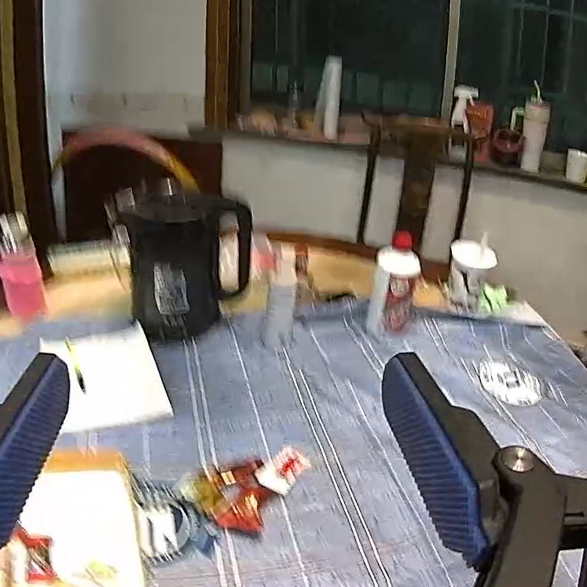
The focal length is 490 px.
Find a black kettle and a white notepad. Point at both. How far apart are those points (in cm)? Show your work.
Black kettle: pixel (174, 231), depth ≈ 71.0 cm
White notepad: pixel (121, 390), depth ≈ 65.1 cm
Difference across the image ≈ 23.8 cm
Depth difference = 71.0 − 65.1 = 5.9 cm
Distance = √(difference across the image² + depth difference²) = √(23.8² + 5.9²) = 24.5 cm
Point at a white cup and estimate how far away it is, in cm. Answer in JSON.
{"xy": [575, 160], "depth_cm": 138.6}
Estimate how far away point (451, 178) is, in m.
1.575
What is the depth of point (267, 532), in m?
0.454
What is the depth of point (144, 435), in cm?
58.4
